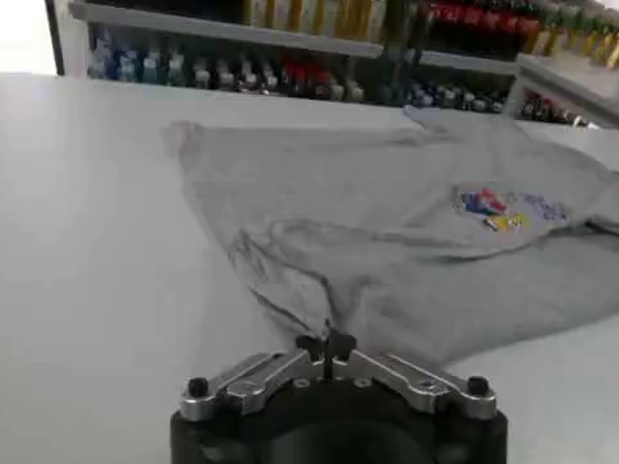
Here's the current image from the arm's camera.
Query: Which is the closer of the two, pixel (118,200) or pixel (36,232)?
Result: Pixel (36,232)
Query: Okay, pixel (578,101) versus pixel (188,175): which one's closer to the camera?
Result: Pixel (188,175)
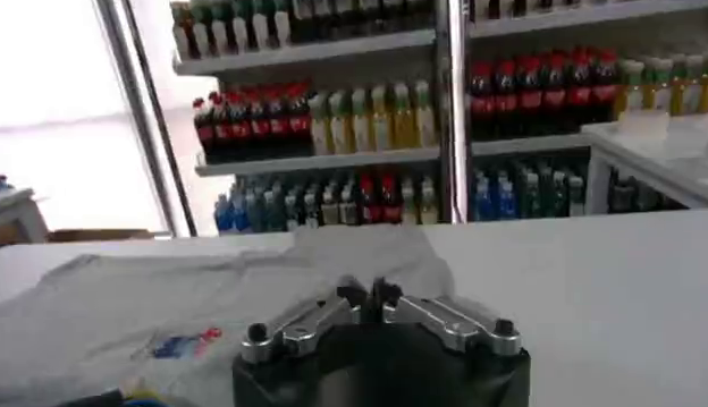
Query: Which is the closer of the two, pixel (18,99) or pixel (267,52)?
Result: Pixel (267,52)
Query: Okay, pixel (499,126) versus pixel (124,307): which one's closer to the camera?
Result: Pixel (124,307)
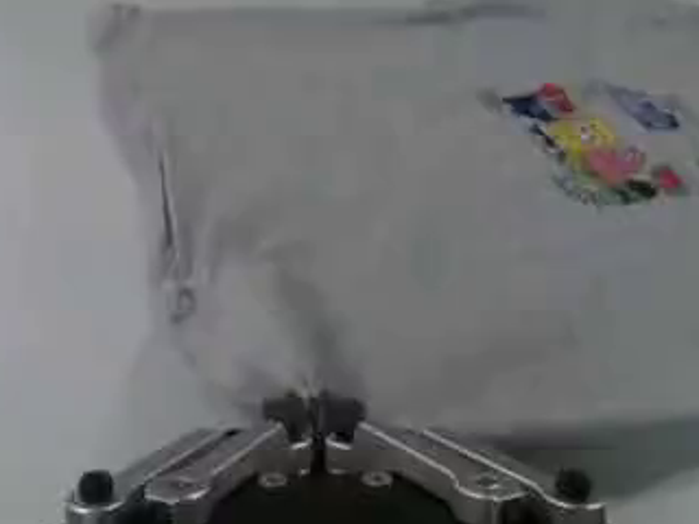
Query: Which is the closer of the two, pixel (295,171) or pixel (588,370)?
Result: Pixel (588,370)
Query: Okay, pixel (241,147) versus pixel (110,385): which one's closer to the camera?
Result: Pixel (110,385)
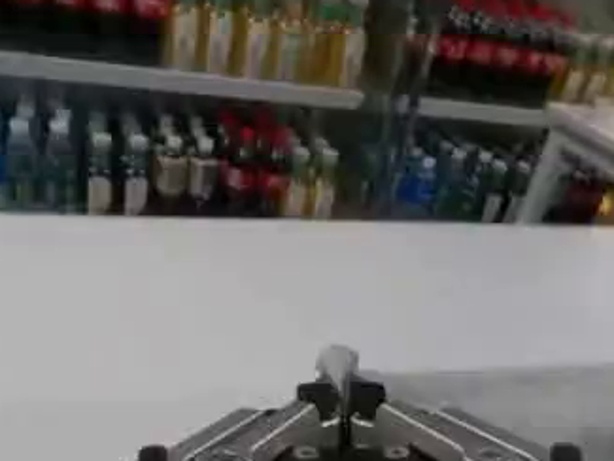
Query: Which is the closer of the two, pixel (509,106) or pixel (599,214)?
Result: Pixel (509,106)
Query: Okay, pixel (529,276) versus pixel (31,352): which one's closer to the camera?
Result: Pixel (31,352)
